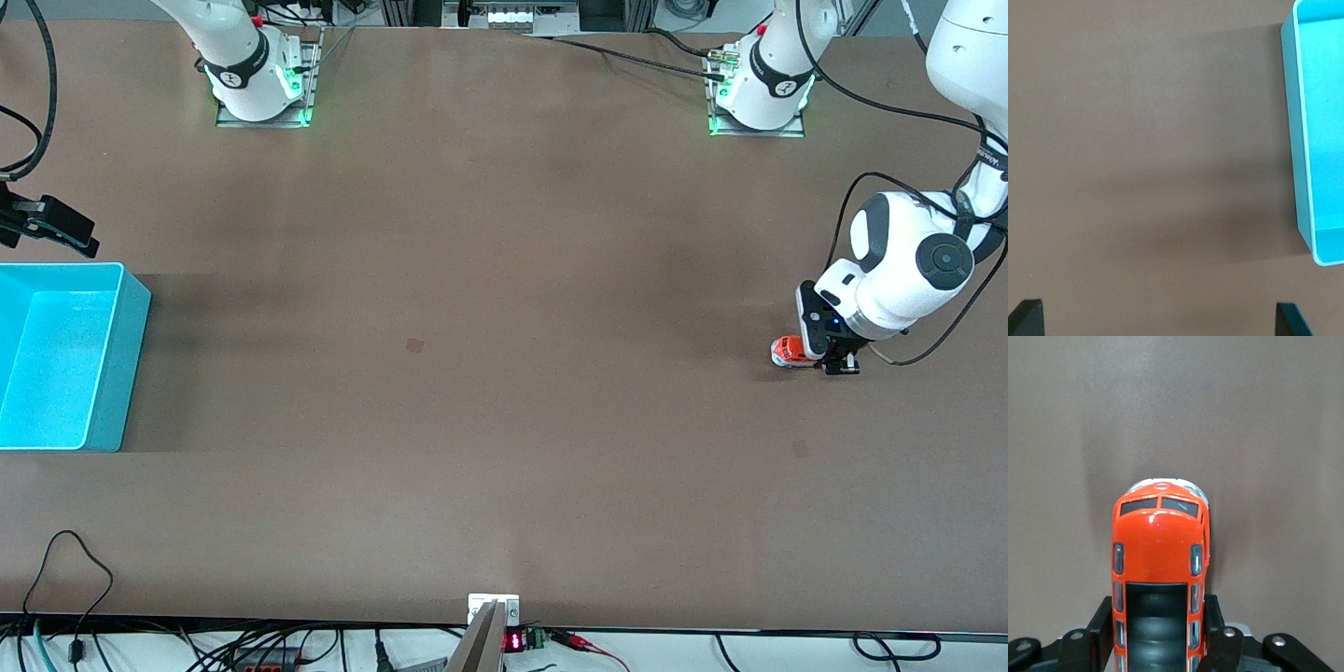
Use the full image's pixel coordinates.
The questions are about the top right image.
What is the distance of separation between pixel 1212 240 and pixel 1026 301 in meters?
0.448

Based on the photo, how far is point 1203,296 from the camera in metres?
0.589

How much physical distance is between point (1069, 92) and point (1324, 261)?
1.324 ft

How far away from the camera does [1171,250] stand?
58.0 centimetres

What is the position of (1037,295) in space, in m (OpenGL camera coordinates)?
(-0.207, -0.191, -0.594)

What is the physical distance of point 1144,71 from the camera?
54.7 cm

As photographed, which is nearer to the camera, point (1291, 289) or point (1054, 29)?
point (1054, 29)

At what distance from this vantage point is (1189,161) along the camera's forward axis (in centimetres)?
56.3

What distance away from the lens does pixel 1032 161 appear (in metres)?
0.567

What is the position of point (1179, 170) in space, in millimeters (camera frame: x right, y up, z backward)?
(5, -3, -565)

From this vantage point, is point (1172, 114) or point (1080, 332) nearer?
point (1172, 114)

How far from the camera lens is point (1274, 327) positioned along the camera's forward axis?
23.33 inches

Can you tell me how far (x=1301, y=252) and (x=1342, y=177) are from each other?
0.413 feet

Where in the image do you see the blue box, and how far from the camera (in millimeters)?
(1302, 178), 510 millimeters

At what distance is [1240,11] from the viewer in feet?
1.751

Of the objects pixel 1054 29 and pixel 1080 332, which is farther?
pixel 1080 332

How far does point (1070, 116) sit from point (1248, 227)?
11.74 inches

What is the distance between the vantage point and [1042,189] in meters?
0.572
